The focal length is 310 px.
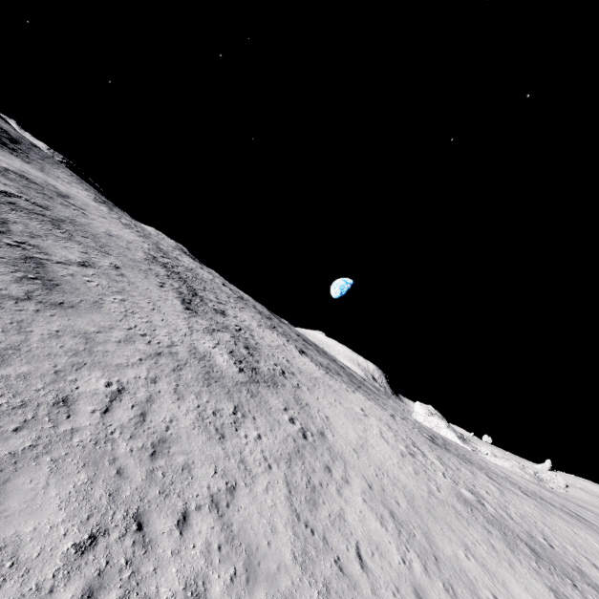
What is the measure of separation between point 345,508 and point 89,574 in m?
8.66

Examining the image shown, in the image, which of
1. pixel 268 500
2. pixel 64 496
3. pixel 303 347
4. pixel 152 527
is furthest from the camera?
pixel 303 347

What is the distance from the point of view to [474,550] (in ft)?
44.2

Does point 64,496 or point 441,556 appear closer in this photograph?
point 64,496

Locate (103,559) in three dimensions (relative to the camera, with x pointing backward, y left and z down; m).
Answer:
(-5.93, 3.79, 5.03)

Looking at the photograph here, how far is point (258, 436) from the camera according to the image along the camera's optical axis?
12936 millimetres

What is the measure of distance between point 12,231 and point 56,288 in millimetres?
6253

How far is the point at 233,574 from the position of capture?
277 inches

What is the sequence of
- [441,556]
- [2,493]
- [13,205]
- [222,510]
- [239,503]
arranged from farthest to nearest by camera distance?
[13,205], [441,556], [239,503], [222,510], [2,493]

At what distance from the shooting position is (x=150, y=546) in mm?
6601

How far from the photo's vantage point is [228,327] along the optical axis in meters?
27.8

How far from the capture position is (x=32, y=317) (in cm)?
1129

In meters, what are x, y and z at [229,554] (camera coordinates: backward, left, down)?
(-7.41, 1.68, 6.17)

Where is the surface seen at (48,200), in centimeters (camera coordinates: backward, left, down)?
(-2945, 2435, -959)

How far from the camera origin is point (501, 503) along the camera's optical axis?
20.9 meters

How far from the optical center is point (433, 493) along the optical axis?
56.0ft

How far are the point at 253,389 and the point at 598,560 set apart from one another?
23437 millimetres

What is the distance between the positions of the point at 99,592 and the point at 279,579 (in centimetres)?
406

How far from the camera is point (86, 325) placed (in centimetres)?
1306

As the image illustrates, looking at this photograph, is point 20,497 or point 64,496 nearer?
point 20,497

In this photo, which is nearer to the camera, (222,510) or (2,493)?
(2,493)

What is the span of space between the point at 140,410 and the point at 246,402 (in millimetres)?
5784

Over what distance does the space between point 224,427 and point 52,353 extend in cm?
649
